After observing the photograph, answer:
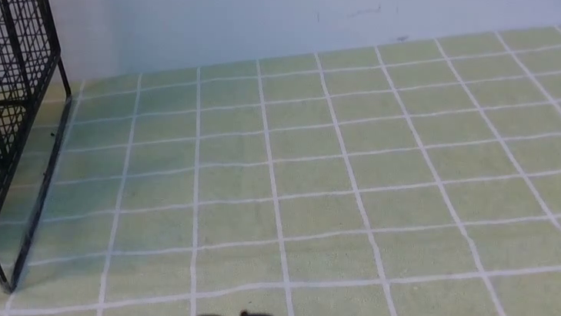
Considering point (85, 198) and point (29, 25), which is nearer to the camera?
point (85, 198)

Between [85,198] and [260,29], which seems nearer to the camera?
[85,198]

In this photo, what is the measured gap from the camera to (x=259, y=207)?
0.413 m

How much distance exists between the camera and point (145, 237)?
0.393 meters

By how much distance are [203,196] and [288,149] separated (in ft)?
0.238

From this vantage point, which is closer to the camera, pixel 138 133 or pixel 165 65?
pixel 138 133

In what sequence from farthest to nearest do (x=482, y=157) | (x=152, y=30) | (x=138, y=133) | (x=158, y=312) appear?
(x=152, y=30)
(x=138, y=133)
(x=482, y=157)
(x=158, y=312)

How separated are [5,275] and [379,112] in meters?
0.274

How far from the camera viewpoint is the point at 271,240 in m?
0.385

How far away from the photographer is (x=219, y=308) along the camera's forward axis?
34.3 centimetres

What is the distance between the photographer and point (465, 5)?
586mm

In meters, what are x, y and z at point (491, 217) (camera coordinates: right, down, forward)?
(0.114, 0.033, 0.394)

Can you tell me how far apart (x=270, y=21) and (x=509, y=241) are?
28.3cm

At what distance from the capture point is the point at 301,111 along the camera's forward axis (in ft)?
1.671

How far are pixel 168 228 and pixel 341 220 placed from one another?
0.099 meters

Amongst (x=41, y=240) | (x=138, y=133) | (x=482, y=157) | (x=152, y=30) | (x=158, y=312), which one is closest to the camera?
(x=158, y=312)

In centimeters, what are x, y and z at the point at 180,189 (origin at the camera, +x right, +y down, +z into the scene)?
(-6.2, 2.0, 43.2)

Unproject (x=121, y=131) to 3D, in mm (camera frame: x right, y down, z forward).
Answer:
(-116, -20, 502)

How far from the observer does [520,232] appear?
0.382 m

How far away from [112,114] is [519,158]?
11.27 inches

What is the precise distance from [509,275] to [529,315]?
0.089ft

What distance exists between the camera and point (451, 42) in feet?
1.938

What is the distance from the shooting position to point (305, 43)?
0.590m
